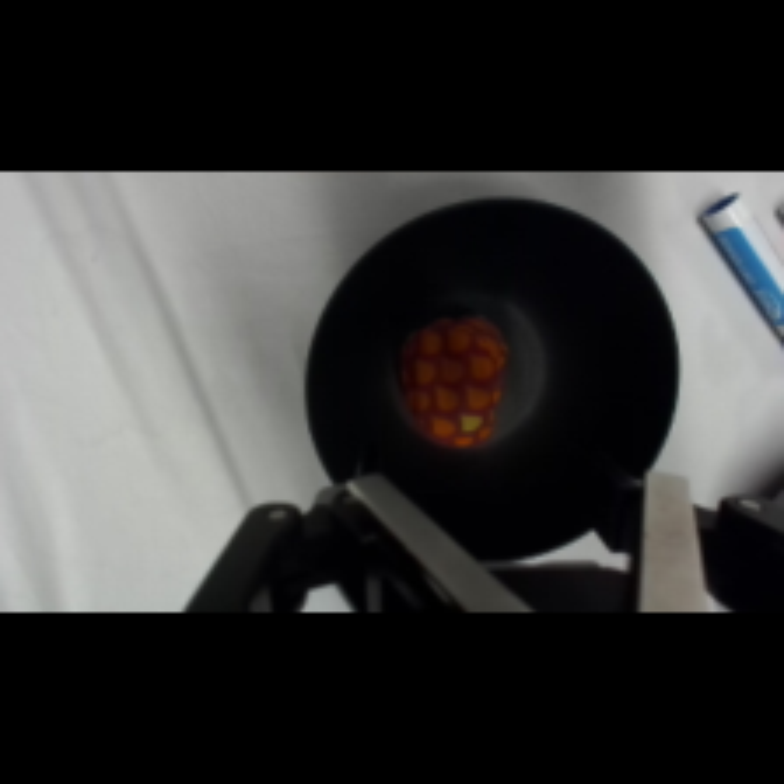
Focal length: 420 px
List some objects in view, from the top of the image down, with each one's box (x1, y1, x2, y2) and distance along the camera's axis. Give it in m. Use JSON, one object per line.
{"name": "blue and white marker", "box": [704, 196, 784, 340], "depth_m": 0.227}
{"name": "black bowl", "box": [308, 200, 679, 560], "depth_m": 0.238}

